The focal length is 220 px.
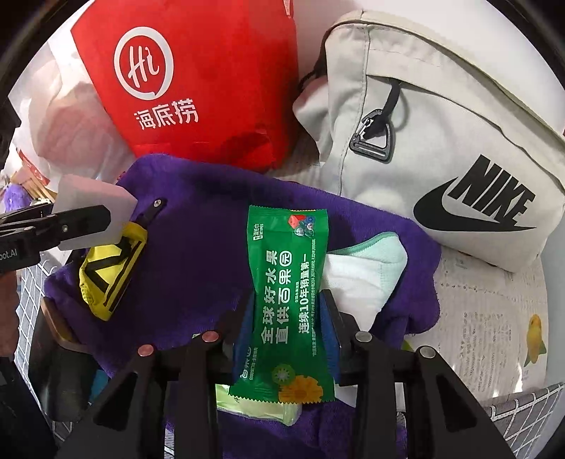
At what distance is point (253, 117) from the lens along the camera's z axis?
16.3cm

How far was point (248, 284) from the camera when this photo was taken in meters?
0.169

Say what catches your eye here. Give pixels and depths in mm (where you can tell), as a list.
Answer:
- fruit-print tabletop (494,318)
- grey Nike bag (441,141): 111 mm
- green snack packet (288,279): 123 mm

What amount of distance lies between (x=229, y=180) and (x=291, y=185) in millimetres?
63

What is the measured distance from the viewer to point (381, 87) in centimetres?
11.8

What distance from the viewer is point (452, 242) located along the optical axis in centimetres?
15.3

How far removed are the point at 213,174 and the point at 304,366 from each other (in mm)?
184

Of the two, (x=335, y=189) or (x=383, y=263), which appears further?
(x=335, y=189)

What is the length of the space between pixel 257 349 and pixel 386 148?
0.152m

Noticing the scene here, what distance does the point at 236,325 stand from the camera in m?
0.086

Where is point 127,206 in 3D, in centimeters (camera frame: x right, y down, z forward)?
(-12.9, -2.8, 13.9)

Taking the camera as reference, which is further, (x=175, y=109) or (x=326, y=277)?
(x=175, y=109)

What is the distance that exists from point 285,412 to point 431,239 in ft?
0.547

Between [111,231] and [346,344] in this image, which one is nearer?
[346,344]

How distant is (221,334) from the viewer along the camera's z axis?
79 millimetres

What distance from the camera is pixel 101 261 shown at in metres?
0.167

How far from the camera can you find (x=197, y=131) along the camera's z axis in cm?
18.5

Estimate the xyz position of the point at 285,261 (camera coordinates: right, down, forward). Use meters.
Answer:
(-0.001, 0.013, 0.131)
